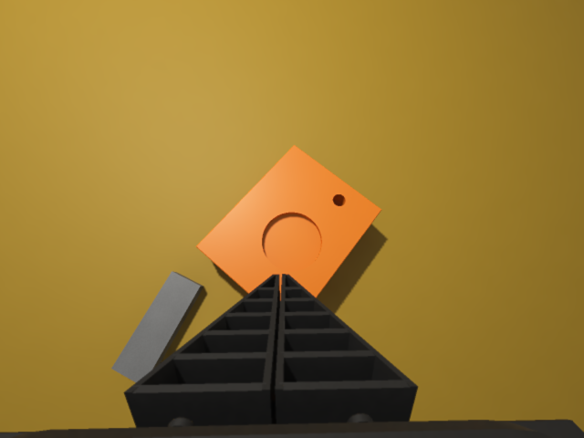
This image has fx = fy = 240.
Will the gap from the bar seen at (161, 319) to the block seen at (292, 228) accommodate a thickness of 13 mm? Yep
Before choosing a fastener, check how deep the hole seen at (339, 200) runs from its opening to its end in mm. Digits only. 11
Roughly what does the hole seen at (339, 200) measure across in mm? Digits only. 9
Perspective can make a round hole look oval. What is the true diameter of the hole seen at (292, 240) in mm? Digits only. 40
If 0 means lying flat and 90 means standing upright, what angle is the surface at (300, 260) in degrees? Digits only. 0
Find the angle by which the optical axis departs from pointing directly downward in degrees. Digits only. 17
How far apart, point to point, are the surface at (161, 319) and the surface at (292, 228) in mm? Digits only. 106
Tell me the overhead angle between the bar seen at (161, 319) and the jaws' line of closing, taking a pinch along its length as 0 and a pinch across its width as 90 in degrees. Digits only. 64
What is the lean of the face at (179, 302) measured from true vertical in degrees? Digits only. 90
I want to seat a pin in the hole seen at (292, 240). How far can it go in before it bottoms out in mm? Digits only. 4
